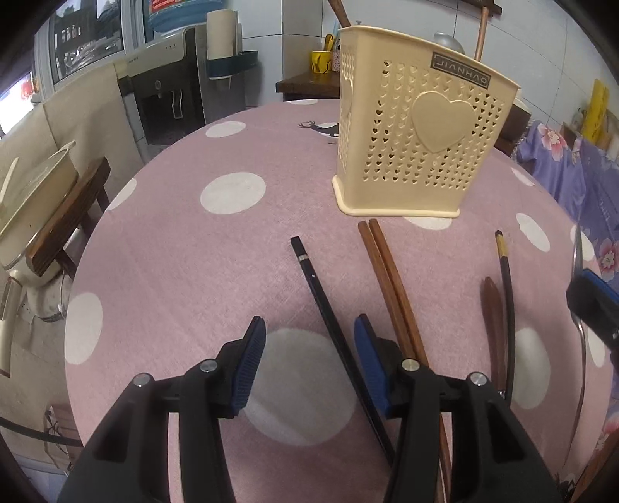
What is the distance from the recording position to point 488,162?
12.54 inches

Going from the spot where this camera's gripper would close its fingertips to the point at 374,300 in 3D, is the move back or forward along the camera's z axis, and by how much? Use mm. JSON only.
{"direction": "forward", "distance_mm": 26}

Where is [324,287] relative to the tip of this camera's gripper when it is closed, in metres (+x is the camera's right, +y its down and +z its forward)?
(0.010, -0.016, 0.032)

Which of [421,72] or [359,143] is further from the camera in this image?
[359,143]

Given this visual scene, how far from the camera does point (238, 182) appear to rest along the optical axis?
0.775 feet

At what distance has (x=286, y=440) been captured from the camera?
0.10 m

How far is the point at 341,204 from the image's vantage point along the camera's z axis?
209 millimetres

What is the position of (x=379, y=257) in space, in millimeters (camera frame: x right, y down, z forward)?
(51, -2, 171)

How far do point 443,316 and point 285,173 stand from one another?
20.6 cm

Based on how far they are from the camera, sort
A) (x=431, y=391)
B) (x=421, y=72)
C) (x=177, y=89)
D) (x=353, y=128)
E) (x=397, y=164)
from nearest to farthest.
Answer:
(x=431, y=391) < (x=421, y=72) < (x=353, y=128) < (x=397, y=164) < (x=177, y=89)

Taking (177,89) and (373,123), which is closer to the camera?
(373,123)

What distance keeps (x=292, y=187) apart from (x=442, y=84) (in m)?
0.17

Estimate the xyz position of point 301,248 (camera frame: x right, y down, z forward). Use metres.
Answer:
(-0.007, -0.009, 0.178)

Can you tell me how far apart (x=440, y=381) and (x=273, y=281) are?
124 millimetres

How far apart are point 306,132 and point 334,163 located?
0.346 ft

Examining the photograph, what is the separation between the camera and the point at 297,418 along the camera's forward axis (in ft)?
0.36

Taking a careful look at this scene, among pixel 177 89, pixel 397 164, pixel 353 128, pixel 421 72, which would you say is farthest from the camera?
pixel 177 89

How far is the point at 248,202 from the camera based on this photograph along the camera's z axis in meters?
0.21

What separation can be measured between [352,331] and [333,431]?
0.209 ft

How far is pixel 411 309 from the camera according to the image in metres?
0.15

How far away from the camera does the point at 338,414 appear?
11.2cm

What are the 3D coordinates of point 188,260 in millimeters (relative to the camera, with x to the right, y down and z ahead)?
(-98, 0, 174)

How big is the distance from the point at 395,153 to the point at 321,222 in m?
0.08

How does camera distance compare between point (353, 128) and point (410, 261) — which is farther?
point (410, 261)

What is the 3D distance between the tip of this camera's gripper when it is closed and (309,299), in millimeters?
27

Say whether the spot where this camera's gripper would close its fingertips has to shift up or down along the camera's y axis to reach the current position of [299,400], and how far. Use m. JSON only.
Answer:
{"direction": "down", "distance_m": 0.044}

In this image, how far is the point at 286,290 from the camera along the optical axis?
0.526 feet
